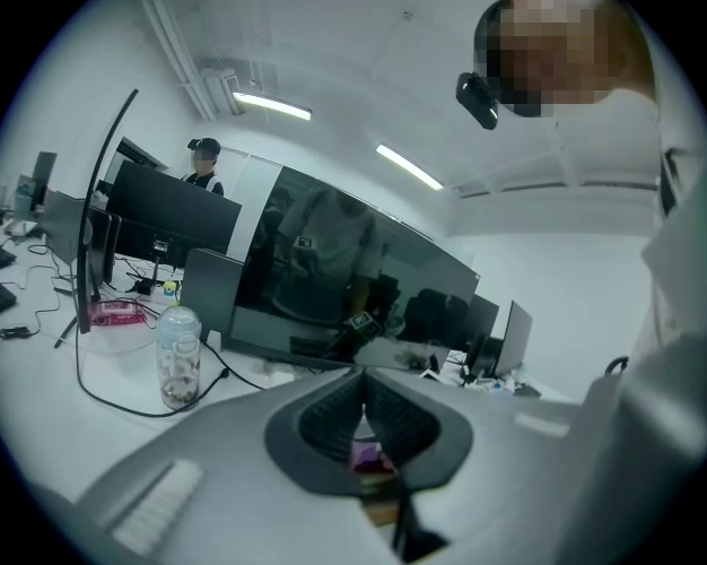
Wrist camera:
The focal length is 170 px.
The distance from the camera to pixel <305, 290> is 32 centimetres.
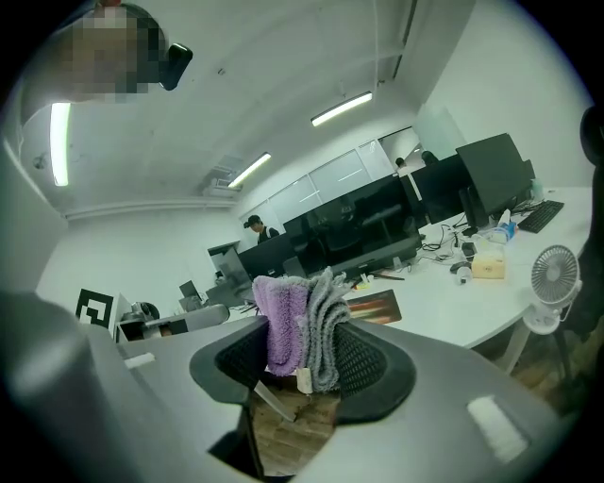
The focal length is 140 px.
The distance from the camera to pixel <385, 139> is 243 centimetres.
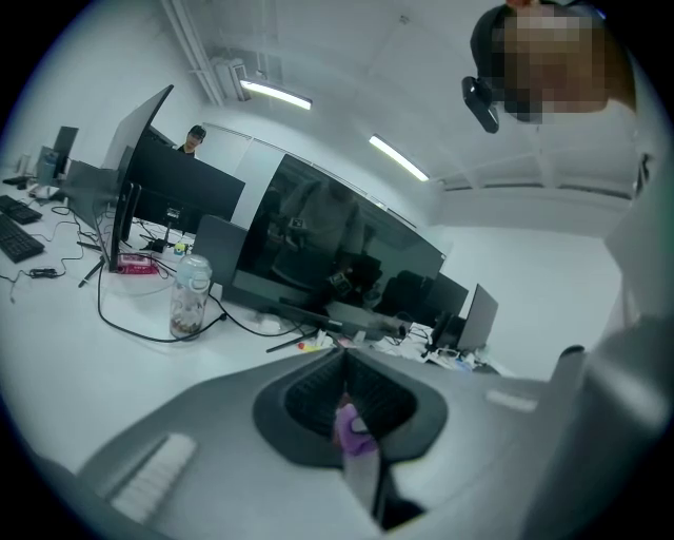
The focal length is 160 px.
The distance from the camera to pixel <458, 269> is 256 centimetres.
